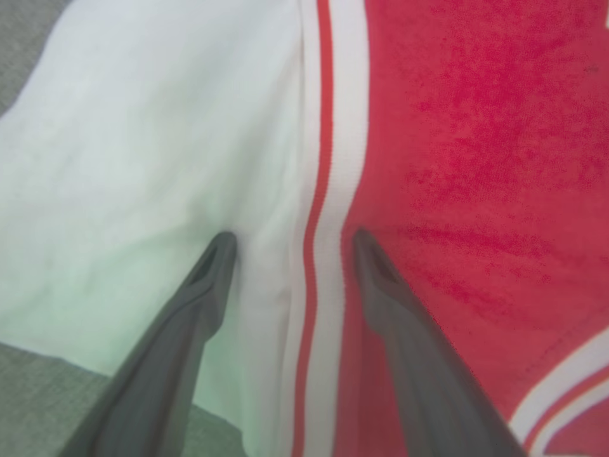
1. The spot at 207,266 is how far from the camera?
8.7 centimetres
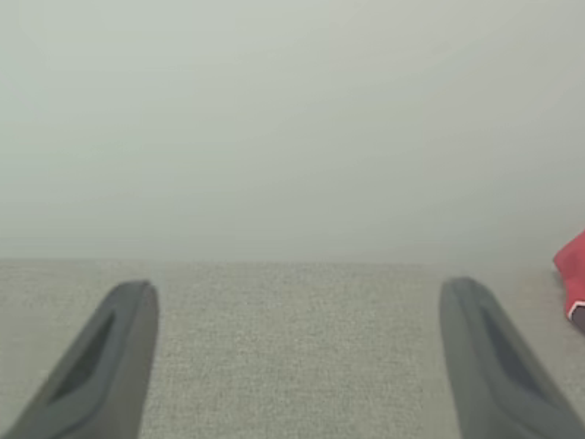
2. The spot at 552,123 is how far from the camera?
61.6 centimetres
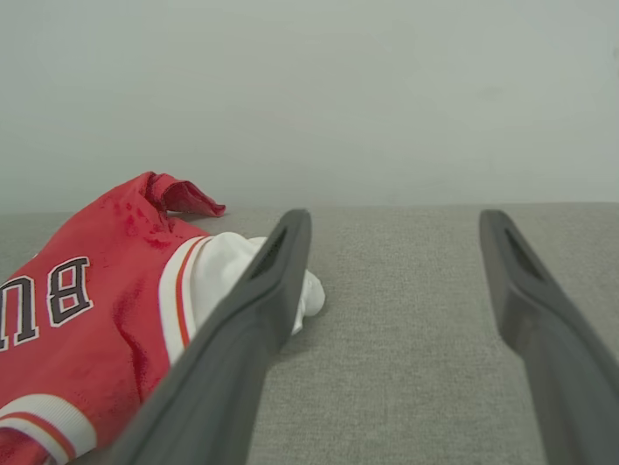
3. The spot at 424,214 is how far from the camera?
41.6 centimetres
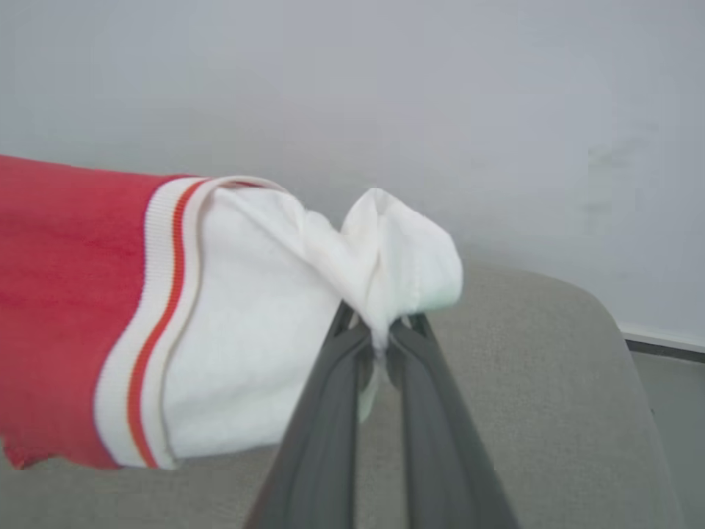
4. The spot at 197,91 is how far from the camera?
58.2 centimetres
